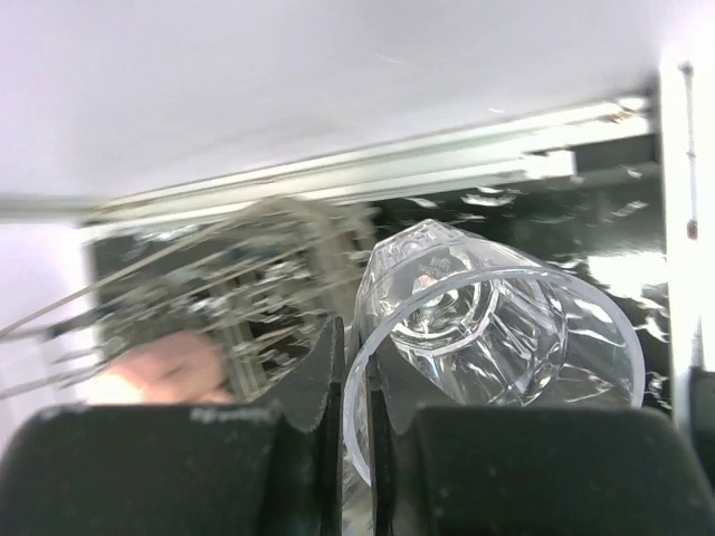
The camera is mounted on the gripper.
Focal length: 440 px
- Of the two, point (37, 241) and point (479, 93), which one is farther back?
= point (37, 241)
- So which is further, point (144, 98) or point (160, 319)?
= point (160, 319)
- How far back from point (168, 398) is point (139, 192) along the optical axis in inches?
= 6.6
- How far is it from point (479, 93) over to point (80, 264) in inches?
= 24.1
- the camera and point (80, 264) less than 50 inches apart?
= yes
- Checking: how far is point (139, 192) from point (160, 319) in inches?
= 6.7
